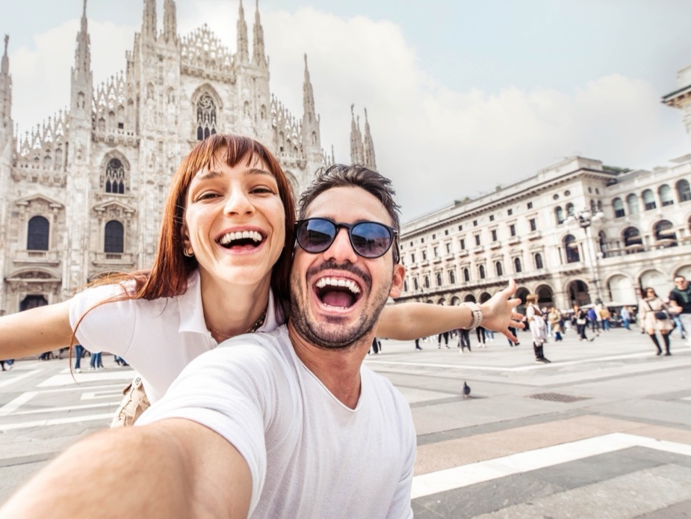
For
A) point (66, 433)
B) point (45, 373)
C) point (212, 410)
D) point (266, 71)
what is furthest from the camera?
point (266, 71)

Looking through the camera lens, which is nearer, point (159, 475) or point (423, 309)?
point (159, 475)

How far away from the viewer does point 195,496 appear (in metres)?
0.58

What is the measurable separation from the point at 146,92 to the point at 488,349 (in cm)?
2376

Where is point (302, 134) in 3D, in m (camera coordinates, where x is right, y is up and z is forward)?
(-3.22, 9.22, 29.87)

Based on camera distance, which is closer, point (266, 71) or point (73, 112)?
point (73, 112)

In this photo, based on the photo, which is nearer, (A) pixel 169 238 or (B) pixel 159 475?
(B) pixel 159 475

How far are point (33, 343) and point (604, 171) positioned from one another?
3907cm

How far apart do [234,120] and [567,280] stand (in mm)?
27712

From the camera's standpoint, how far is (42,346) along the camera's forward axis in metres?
1.36

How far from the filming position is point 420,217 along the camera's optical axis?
47.5 meters

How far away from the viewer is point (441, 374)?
718 centimetres

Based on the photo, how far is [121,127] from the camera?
79.4 feet

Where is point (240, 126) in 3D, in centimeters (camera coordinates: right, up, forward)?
(-708, 891, 2664)

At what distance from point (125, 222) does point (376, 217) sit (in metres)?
25.6

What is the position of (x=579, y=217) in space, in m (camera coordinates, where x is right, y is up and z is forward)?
(11.48, 2.05, 20.84)

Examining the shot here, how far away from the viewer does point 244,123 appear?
26.7 metres

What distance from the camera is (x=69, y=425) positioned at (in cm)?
387

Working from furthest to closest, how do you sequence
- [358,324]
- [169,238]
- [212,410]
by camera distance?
[169,238], [358,324], [212,410]

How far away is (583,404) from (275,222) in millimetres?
4030

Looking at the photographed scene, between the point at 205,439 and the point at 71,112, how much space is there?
27.5m

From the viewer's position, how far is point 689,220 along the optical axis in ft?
94.9

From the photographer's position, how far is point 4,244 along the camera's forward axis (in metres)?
20.0
